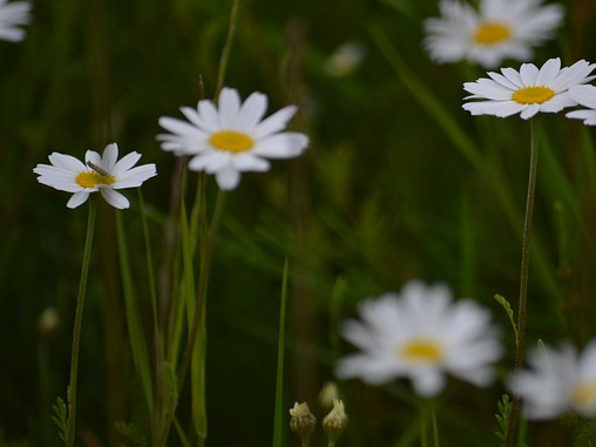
the tall grass stalk seen at 134,318 breadth (cm) = 0.5
the white daisy flower seen at 421,339 breadth (cm) = 4.0
shallower of the tall grass stalk seen at 134,318 and the white daisy flower seen at 421,339 = white daisy flower
